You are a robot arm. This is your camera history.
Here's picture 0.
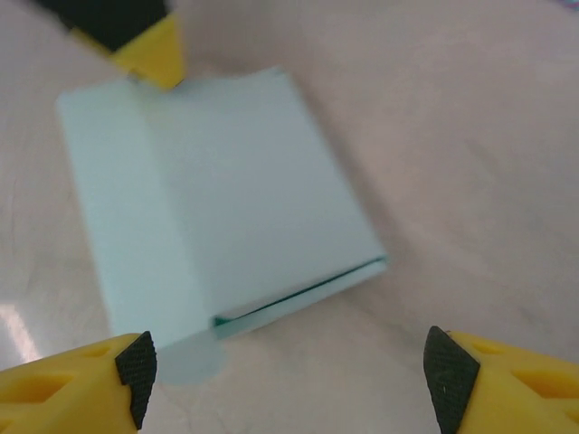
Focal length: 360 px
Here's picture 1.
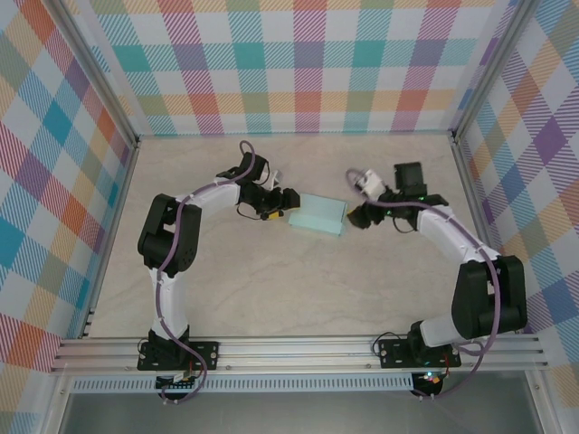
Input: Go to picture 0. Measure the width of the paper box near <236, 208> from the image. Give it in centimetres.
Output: 14.4
